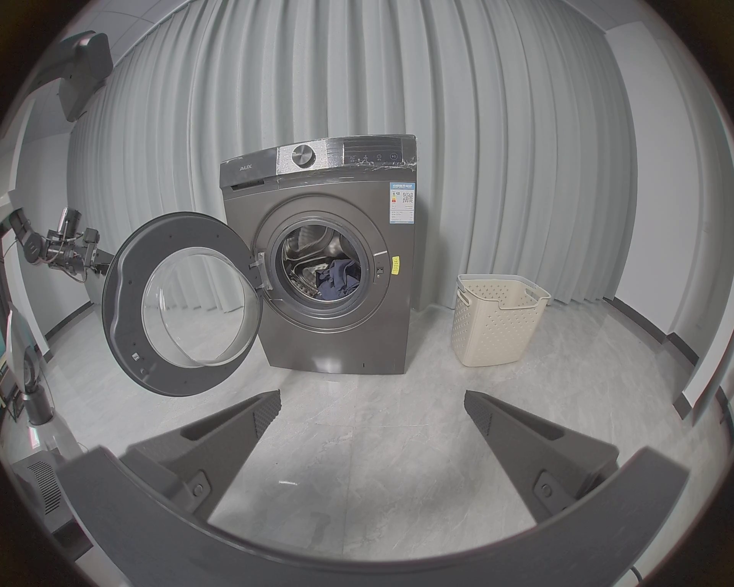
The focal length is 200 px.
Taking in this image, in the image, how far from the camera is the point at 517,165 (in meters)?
0.83

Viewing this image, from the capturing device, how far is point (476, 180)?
0.90 m

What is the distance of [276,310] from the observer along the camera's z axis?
67.4 cm

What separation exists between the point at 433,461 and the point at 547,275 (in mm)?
1407

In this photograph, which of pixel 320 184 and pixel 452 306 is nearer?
pixel 320 184

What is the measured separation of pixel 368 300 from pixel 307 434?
19.44 inches

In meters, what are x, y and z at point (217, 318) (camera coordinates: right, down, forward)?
(-1.074, 0.182, 1.205)

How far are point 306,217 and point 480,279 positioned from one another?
798 mm

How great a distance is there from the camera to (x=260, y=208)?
20.35 inches

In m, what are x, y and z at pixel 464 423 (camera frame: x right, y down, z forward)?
(0.331, 0.447, 0.566)

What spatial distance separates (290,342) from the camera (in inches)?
28.84

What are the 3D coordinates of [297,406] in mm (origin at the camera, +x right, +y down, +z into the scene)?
(-263, 421, 655)

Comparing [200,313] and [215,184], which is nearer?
[215,184]

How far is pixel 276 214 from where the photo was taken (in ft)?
1.74

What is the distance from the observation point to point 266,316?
0.69m

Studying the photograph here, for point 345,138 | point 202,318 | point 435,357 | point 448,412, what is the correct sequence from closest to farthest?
point 345,138 → point 448,412 → point 435,357 → point 202,318

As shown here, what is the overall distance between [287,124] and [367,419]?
1421mm

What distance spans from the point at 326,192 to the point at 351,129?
2.006 ft

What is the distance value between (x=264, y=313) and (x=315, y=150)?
56.6 cm

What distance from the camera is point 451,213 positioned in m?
1.01

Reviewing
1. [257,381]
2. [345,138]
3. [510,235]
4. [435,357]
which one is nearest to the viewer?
[345,138]

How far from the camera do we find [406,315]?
0.65 metres

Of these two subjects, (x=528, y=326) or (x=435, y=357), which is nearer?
(x=528, y=326)
